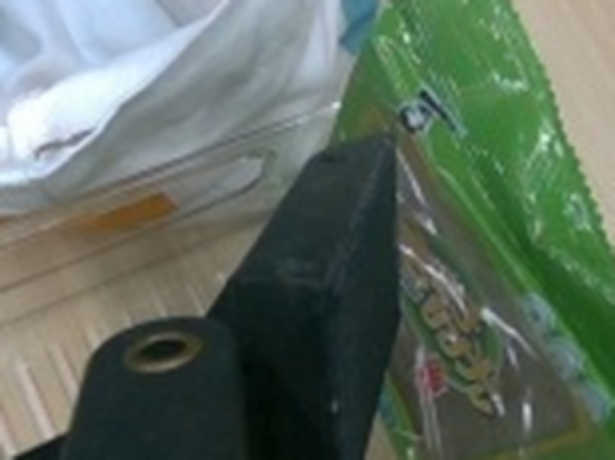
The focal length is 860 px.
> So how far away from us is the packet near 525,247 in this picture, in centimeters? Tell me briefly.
Its depth is about 16.3 cm.
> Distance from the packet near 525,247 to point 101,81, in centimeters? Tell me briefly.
12.4 cm or so.
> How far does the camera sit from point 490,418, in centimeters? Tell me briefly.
I'd say 21.3 cm.
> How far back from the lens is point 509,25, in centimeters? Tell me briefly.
17.0 cm or so.
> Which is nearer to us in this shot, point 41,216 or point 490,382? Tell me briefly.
Pretty sure it's point 490,382.
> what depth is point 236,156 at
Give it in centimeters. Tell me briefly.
Estimated at 23.5 cm.
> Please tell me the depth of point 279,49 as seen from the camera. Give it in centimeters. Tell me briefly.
It's roughly 22.6 cm from the lens.
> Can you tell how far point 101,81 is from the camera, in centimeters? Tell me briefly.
23.4 cm.
